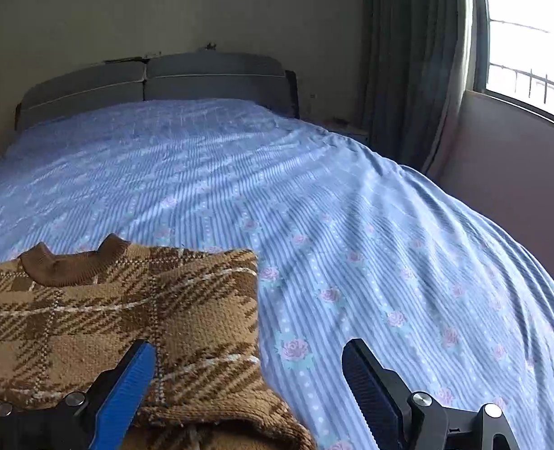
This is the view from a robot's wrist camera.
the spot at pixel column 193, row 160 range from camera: 56.4 cm
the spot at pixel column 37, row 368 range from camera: 12.4 cm
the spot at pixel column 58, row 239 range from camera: 27.0 cm
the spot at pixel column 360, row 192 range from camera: 47.8 cm
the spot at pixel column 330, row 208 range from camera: 40.9 cm
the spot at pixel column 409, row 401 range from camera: 6.4 cm
